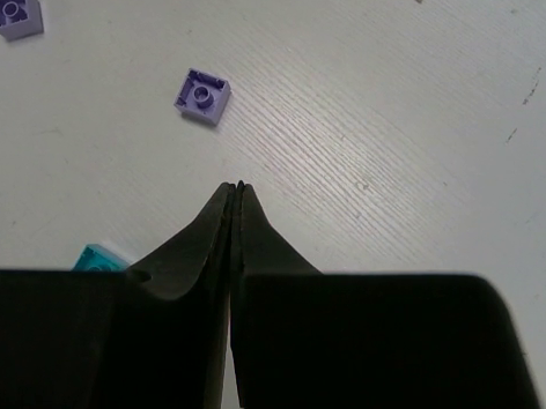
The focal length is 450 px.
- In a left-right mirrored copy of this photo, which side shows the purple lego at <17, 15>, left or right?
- Right
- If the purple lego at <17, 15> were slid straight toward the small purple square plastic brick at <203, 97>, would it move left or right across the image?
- Right
